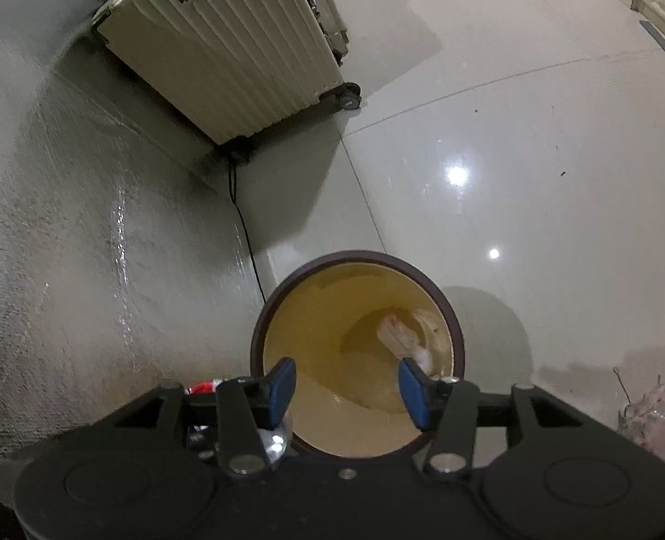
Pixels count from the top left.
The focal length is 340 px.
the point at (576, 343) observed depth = 482 millimetres
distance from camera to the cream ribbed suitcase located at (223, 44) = 516 millimetres
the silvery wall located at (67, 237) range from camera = 307 millimetres
